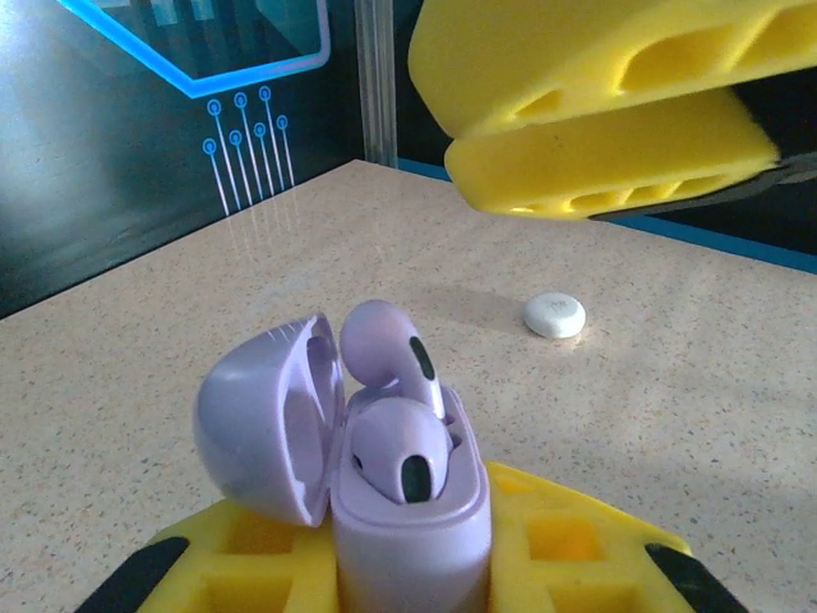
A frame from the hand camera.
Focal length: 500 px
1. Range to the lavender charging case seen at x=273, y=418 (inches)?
2.2 inches.
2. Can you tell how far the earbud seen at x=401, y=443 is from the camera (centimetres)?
5.8 centimetres.
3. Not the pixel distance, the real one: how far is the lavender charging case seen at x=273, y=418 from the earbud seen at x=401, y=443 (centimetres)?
1.5 centimetres.
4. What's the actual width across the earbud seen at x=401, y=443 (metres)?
0.012 metres.
